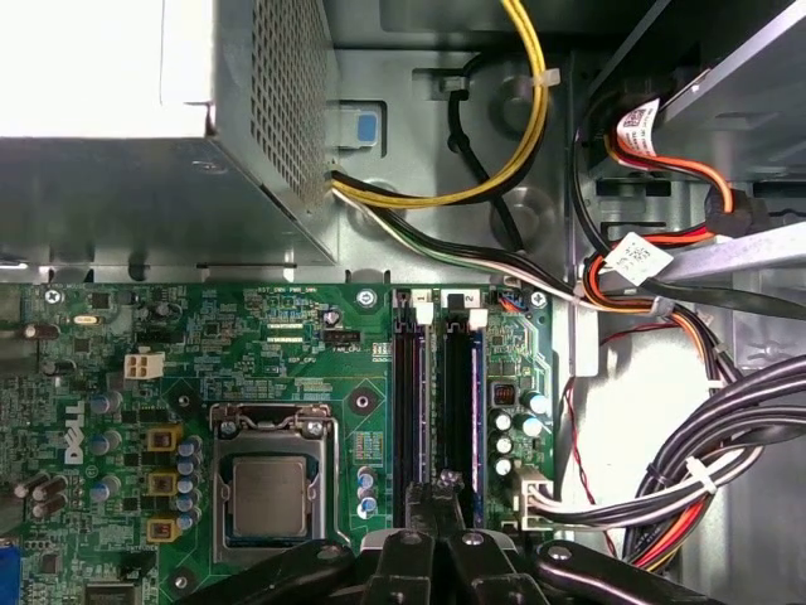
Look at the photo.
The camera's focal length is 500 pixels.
(1) How wide must the gripper open to fit around the processor seen at (272, 494)?
(a) 3.0 centimeters
(b) 6.0 centimeters
(c) 12.0 centimeters
(d) 1.5 centimeters
Solution: (a)
(2) How far does the white end clips seen at (425, 313) lie from the point of view of this shot?
(a) 36.5 centimeters
(b) 19.2 centimeters
(c) 69.2 centimeters
Solution: (b)
